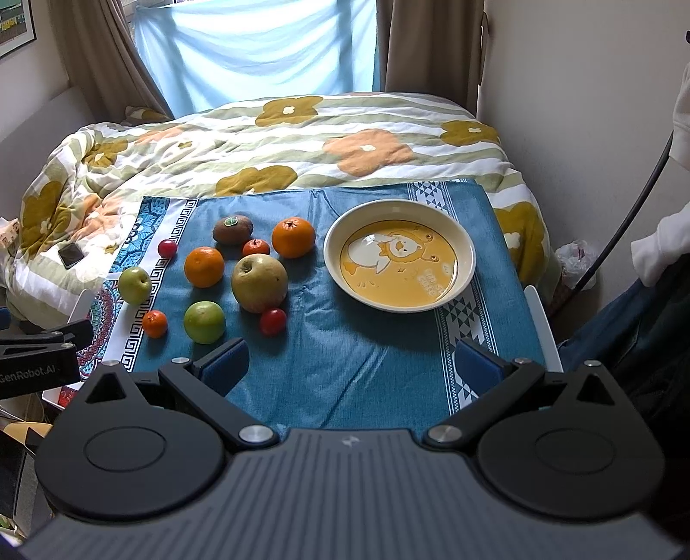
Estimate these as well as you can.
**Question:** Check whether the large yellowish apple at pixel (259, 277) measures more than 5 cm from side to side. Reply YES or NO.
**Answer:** YES

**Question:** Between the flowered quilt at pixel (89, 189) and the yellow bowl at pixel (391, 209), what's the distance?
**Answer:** ~117.4 cm

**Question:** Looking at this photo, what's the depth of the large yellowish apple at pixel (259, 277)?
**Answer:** ~37.0 cm

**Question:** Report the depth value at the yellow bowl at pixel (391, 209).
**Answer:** ~49.3 cm

